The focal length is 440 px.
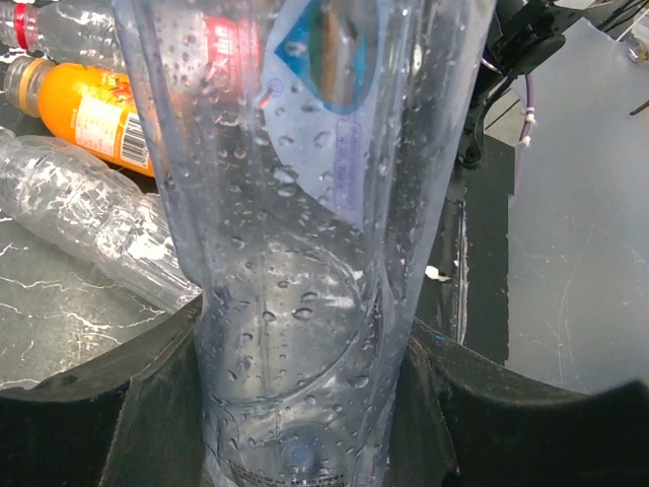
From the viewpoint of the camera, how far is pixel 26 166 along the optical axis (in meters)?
0.26

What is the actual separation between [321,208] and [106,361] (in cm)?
5.2

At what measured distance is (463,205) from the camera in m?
0.45

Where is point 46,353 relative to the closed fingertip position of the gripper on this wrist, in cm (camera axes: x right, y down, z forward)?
(-17.2, 5.3, 12.6)

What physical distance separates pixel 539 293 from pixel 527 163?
6.03 inches

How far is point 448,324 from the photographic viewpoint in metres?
0.40

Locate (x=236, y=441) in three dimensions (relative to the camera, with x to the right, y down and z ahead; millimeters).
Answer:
(-23, 51, 111)

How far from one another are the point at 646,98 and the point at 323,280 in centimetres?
76.3

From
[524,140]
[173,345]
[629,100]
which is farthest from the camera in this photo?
[629,100]

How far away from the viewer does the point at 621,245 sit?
52.6 cm

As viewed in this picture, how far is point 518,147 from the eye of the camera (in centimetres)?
51.2

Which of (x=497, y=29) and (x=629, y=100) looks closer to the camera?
(x=497, y=29)

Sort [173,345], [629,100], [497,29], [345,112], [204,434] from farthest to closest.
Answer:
1. [629,100]
2. [497,29]
3. [204,434]
4. [173,345]
5. [345,112]

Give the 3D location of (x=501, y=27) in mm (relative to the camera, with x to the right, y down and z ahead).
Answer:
(156, -190, 393)

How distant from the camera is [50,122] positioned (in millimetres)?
286

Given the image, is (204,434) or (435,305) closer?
(204,434)

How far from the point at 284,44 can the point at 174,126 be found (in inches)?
0.91

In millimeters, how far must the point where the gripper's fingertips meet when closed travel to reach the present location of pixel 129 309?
203

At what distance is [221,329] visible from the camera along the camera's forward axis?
97mm

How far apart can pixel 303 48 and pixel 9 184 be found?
0.904 feet

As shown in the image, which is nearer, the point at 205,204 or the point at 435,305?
the point at 205,204

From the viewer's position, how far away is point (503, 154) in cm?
49.8

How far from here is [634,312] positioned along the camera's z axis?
0.50 metres

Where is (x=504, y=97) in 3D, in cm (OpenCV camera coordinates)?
(21.3, -17.2, 52.9)

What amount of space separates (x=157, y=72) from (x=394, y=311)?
6.6 cm

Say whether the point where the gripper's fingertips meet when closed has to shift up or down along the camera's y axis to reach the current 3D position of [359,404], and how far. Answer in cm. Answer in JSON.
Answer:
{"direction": "down", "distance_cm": 1.9}

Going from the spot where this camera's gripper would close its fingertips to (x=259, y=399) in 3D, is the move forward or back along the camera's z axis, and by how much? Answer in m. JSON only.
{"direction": "back", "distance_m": 0.047}
